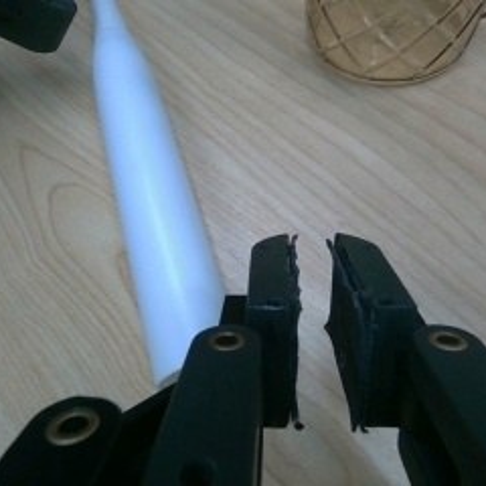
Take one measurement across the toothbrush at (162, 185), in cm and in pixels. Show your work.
Real size ≈ 2.3 cm
Edge pixels: (117, 196), (188, 180)
Apparent size = √((188 - 117)² + (196 - 180)²) = 73 px
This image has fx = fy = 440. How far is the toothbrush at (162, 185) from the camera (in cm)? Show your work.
Distance = focal length × real size / apparent size = 440 × 2.3 / 73 = 13.9 cm
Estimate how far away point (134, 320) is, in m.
0.139
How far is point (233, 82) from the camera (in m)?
0.186
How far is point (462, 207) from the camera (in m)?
0.149
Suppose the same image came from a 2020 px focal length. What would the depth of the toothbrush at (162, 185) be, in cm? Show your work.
Distance = focal length × real size / apparent size = 2020 × 2.3 / 73 = 63.6 cm
